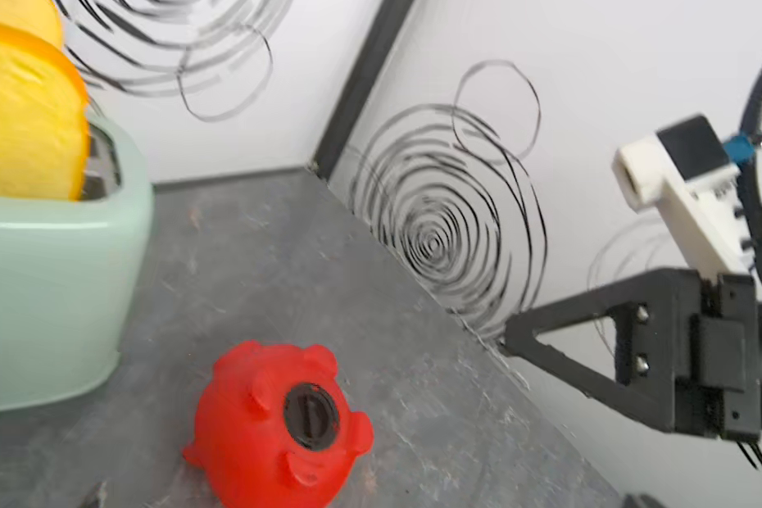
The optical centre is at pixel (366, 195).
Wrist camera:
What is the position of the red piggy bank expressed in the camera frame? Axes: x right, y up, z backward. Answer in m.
(-0.053, -0.139, -0.344)
